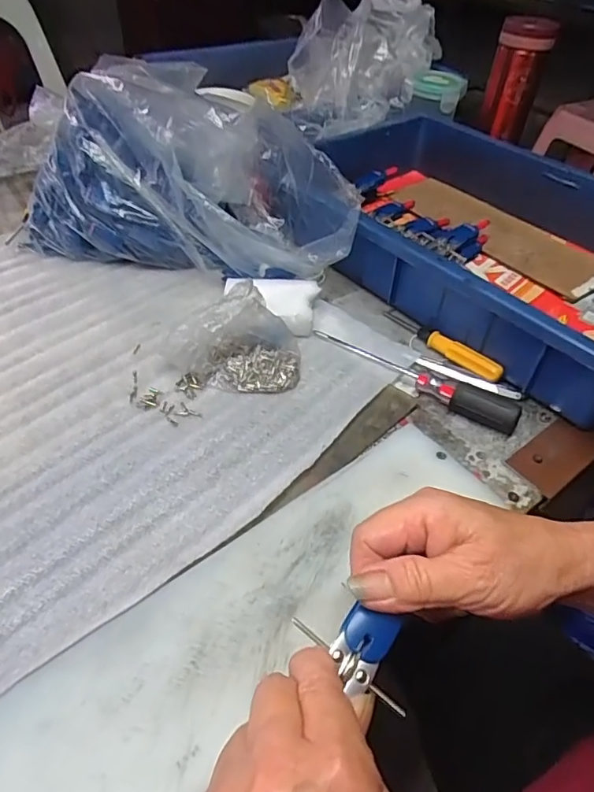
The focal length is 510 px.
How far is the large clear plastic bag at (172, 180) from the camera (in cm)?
47.9
